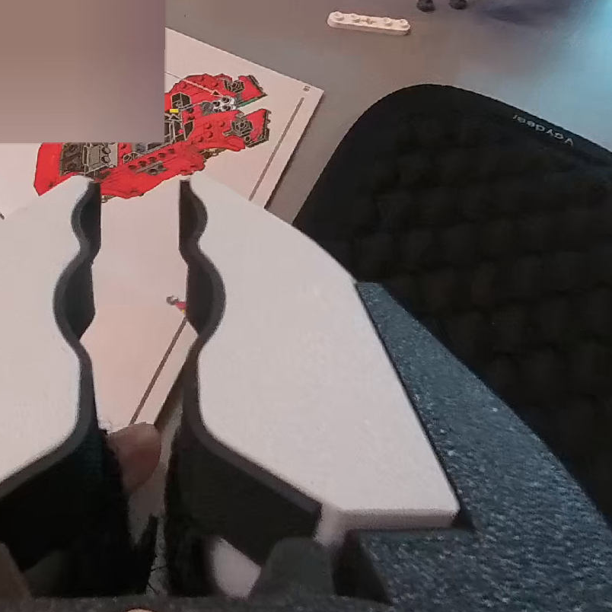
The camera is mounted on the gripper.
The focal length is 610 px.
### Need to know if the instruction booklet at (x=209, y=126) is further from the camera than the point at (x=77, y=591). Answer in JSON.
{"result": true}

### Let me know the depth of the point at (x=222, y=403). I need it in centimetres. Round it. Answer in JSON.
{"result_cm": 8}

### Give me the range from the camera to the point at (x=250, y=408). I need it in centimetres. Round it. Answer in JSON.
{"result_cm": 8}

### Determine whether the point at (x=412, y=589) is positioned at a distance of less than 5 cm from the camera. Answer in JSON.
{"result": false}

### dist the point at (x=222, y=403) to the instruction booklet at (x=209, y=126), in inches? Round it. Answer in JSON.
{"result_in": 8}

